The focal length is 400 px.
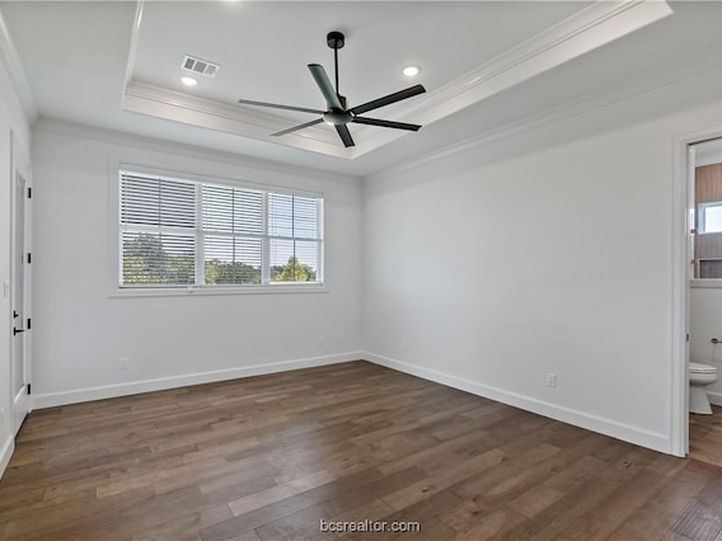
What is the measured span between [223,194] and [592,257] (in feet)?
13.7

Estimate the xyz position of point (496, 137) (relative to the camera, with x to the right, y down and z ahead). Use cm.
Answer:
(140, -138, 416)

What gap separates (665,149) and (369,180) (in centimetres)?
386

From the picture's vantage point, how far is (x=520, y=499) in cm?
234

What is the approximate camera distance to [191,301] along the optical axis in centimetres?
483

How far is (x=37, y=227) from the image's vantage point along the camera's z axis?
4013 mm

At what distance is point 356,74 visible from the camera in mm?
3498

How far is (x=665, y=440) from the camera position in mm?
2923

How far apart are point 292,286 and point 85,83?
3180 millimetres

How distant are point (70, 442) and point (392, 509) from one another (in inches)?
102

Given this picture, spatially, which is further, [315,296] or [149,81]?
[315,296]

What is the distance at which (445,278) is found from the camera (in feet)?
15.9

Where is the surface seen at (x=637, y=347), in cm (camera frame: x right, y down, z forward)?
(217, 60, 312)

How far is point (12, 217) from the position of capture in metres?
2.99

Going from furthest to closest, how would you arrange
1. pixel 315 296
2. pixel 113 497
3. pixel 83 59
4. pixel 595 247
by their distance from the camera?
pixel 315 296, pixel 595 247, pixel 83 59, pixel 113 497

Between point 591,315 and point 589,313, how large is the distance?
0.10 feet

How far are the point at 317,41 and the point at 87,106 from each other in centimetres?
224

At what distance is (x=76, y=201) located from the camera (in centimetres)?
419

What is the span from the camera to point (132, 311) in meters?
4.47

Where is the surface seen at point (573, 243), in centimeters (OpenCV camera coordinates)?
(189, -24, 355)

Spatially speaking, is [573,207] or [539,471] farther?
[573,207]

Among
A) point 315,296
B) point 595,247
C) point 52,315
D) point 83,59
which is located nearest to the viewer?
point 83,59

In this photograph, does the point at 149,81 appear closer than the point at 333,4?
No
